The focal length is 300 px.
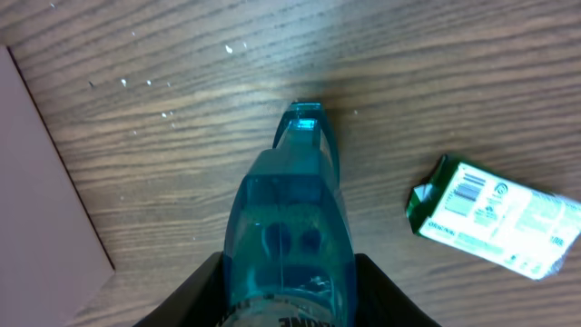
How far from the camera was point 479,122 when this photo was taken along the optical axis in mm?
186

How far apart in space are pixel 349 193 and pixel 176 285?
16.9 cm

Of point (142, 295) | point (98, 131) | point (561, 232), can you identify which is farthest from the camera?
point (142, 295)

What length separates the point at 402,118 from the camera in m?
0.189

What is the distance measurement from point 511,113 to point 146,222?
269 mm

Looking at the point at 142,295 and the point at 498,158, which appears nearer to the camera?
the point at 498,158

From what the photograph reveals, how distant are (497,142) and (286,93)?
0.141 metres

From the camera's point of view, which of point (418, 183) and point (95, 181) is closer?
point (418, 183)

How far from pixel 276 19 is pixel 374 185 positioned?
126 mm

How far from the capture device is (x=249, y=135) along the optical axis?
0.201 meters

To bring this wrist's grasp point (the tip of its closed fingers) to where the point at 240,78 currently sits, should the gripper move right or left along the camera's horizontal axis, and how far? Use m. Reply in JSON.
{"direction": "left", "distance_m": 0.030}

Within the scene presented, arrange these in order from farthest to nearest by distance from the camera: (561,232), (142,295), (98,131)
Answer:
(142,295), (98,131), (561,232)

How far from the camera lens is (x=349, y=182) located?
20.7 cm

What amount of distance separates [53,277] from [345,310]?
21.4cm

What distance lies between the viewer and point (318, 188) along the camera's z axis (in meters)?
0.075

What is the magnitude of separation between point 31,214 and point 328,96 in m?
0.206

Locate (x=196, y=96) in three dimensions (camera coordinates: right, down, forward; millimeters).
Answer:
(-61, -43, 195)

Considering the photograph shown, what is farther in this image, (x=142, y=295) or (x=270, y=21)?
(x=142, y=295)

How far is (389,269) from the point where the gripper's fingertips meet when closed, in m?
0.163

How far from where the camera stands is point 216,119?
7.85 inches

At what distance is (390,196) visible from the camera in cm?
20.8

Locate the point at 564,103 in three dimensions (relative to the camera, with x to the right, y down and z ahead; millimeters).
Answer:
(169, -36, 178)

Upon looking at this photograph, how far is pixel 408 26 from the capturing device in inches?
6.74

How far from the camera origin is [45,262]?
0.191 metres

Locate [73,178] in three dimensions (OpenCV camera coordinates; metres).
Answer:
(-0.165, 0.012, 0.224)

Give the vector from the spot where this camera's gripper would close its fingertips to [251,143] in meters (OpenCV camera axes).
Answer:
(-0.024, -0.047, 0.108)

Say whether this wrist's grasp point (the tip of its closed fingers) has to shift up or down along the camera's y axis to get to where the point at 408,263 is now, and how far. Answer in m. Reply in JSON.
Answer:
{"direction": "down", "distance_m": 0.043}
